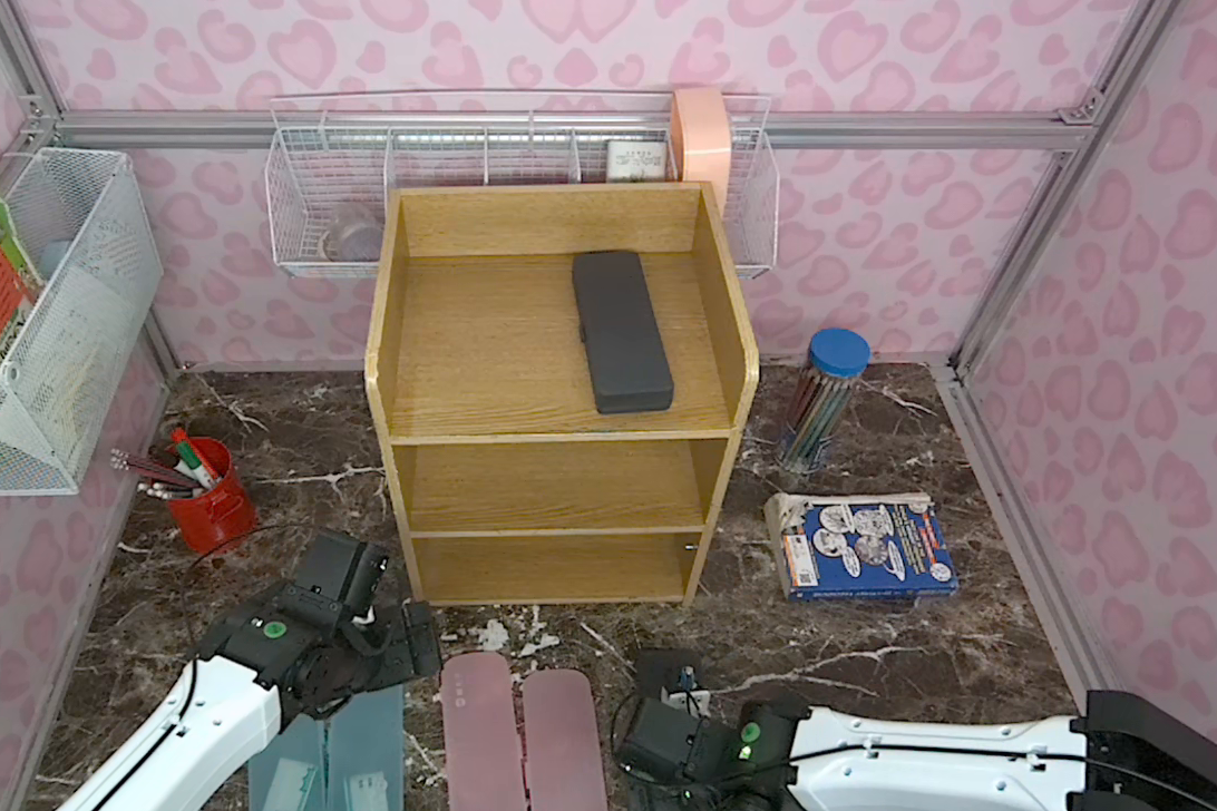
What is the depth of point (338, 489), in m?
1.097
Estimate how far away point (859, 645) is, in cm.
95.1
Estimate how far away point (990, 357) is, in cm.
123.1
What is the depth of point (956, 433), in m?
1.154
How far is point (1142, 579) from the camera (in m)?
0.936
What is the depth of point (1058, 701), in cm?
90.7
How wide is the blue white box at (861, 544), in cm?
13.6
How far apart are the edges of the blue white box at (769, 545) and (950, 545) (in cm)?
21.6
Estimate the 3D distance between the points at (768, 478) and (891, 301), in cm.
33.5
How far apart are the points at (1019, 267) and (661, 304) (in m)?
0.591
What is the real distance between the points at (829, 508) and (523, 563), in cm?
38.4
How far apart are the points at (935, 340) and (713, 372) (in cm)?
65.8
